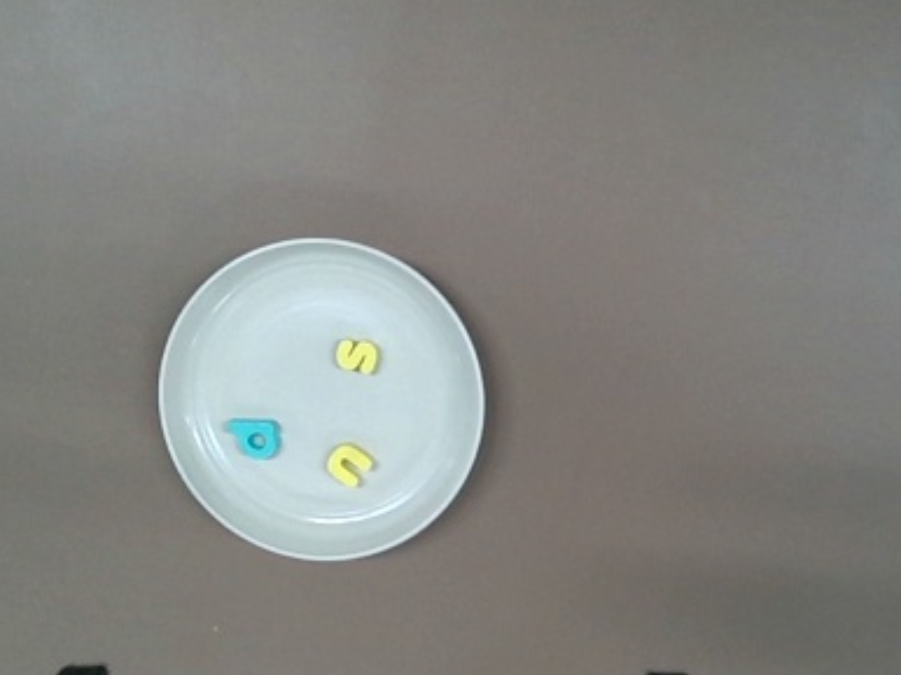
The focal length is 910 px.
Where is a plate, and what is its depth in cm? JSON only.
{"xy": [323, 393], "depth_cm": 56.3}
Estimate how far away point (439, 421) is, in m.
0.555
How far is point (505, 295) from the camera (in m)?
0.550
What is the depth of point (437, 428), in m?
0.556
